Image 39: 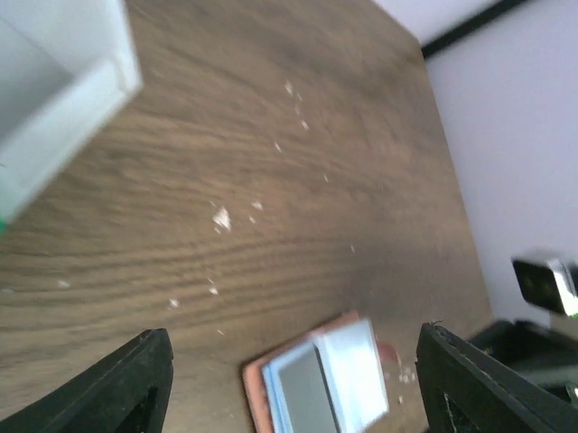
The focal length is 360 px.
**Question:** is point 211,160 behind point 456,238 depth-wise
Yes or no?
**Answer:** no

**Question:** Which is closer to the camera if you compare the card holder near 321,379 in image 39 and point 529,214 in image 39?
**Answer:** the card holder near 321,379 in image 39

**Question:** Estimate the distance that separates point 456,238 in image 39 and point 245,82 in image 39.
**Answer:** roughly 0.494 m

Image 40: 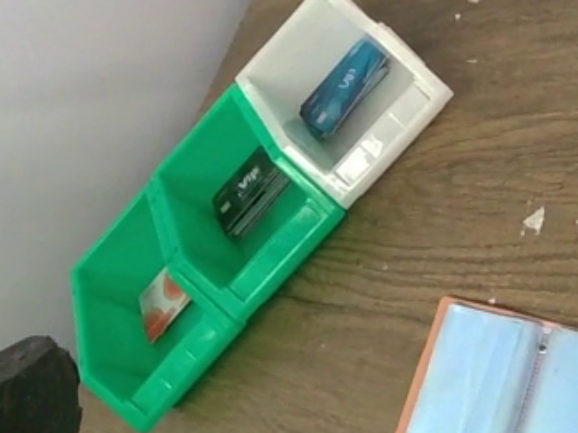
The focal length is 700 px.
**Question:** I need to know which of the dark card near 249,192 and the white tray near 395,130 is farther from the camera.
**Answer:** the dark card

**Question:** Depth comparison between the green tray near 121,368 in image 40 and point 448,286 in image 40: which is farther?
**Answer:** the green tray near 121,368 in image 40

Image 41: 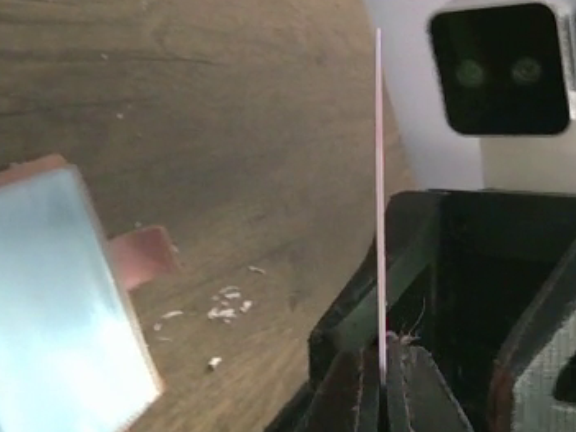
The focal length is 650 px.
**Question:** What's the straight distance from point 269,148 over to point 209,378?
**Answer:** roughly 0.155 m

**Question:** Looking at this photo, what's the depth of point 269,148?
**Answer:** roughly 0.414 m

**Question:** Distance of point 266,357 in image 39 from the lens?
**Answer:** roughly 0.278 m

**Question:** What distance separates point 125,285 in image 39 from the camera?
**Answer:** roughly 0.222 m

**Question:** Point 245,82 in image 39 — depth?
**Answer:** roughly 0.352 m

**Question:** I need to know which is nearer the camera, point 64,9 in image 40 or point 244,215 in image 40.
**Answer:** point 244,215 in image 40

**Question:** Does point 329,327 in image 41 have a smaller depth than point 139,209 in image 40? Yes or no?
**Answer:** yes

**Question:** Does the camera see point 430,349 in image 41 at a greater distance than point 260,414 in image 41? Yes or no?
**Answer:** no

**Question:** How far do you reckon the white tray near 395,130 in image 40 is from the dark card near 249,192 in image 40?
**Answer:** roughly 0.182 m

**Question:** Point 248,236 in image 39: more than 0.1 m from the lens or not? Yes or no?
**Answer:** yes

